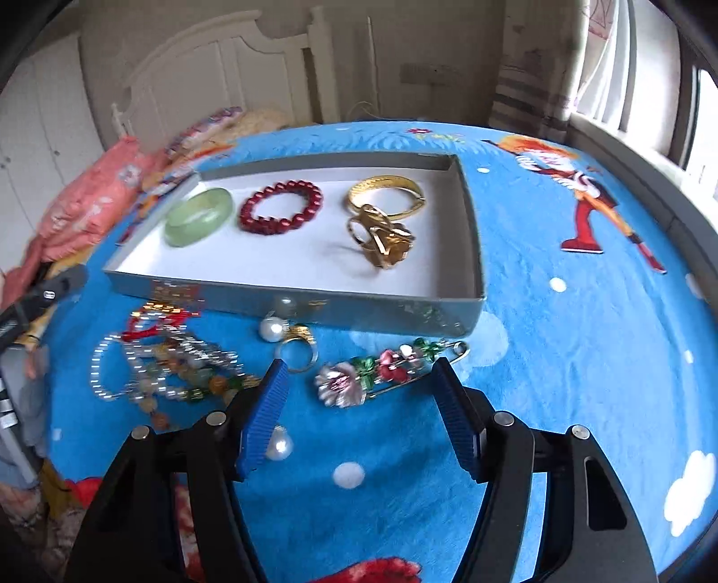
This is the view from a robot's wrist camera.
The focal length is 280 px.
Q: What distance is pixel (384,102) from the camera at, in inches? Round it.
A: It's about 36 inches away.
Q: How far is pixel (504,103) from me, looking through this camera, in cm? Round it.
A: Roughly 60 centimetres.
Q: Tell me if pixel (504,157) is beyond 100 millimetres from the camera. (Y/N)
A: Y
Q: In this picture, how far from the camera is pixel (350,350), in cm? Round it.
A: Looks like 14 centimetres.
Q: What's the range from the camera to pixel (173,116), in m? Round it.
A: It's roughly 1.00 metres from the lens.
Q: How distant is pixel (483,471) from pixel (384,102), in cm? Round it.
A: Roughly 119 centimetres in a straight line.
